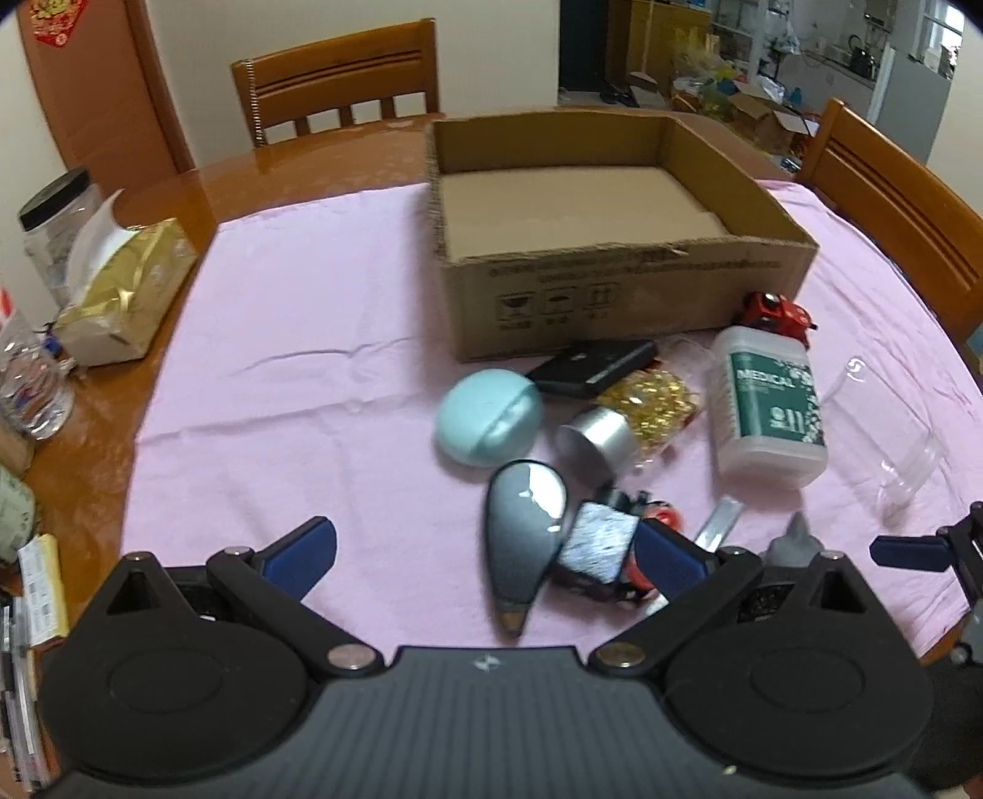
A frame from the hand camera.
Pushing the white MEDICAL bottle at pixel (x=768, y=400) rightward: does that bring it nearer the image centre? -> no
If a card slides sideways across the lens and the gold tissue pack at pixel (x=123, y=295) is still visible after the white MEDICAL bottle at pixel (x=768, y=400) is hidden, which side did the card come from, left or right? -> right
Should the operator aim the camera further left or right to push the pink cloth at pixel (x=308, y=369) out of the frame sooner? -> right
